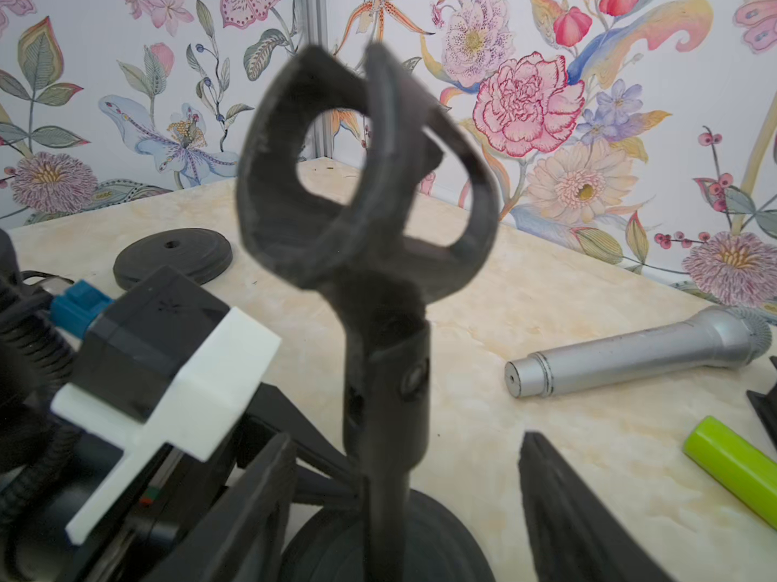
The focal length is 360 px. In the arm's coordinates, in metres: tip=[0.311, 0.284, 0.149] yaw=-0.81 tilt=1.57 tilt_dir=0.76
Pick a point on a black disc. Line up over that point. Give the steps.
Black disc: pixel (194, 250)
Where the gripper would land: (410, 459)
Gap right in the image ≈ -0.236 m
Gap up in the image ≈ 0.302 m
Image right, in the arm's axes = (cos(yaw), sin(yaw)) = (cos(-0.81), sin(-0.81)) = (0.689, -0.724)
Image up, in the arm's axes = (-sin(yaw), cos(yaw)) = (0.724, 0.689)
Move = gap right × image right + gap up × image up = -0.236 × (0.689, -0.724) + 0.302 × (0.724, 0.689) = (0.056, 0.379) m
Goal = tip + move = (0.311, 0.284) + (0.056, 0.379) = (0.367, 0.663) m
Length of the move = √(0.056² + 0.379²) = 0.383 m
Lined up to begin with (within 0.02 m)? 0.383 ≥ 0.02, so no
